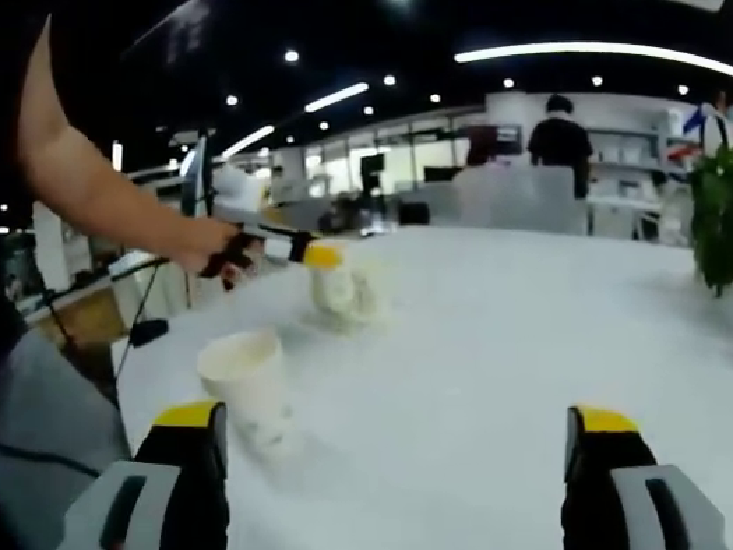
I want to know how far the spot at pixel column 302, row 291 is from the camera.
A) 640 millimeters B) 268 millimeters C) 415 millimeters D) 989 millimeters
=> A
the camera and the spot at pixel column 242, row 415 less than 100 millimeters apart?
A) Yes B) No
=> B
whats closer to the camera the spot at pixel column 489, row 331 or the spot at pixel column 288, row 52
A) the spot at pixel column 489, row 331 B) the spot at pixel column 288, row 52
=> A
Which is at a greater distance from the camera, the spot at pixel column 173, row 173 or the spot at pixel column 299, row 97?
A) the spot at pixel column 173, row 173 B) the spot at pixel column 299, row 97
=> A
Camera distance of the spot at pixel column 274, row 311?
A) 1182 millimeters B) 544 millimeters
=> B
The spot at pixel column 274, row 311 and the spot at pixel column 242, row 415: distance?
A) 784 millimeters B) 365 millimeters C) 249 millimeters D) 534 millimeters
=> B
